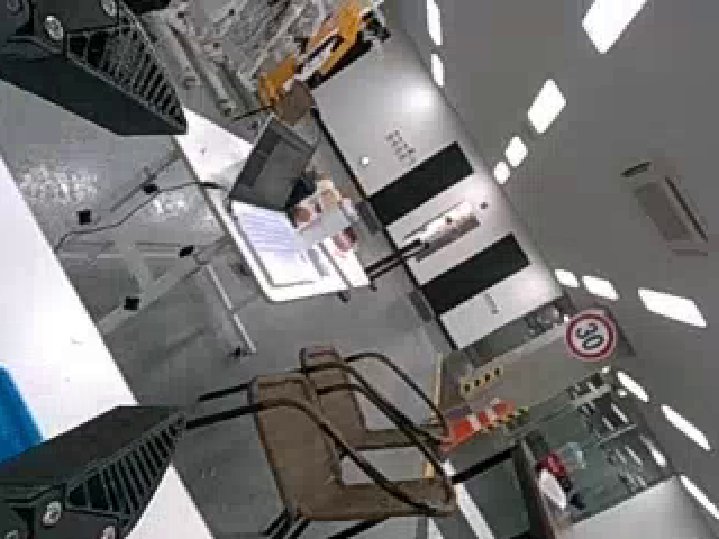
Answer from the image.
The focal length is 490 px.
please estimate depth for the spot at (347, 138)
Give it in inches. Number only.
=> 342.0
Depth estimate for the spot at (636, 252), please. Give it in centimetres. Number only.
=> 511.4
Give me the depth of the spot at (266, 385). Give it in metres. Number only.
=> 1.463
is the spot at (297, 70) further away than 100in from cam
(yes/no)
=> yes
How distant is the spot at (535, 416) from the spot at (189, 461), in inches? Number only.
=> 383.7
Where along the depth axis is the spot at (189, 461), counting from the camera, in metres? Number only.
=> 1.640
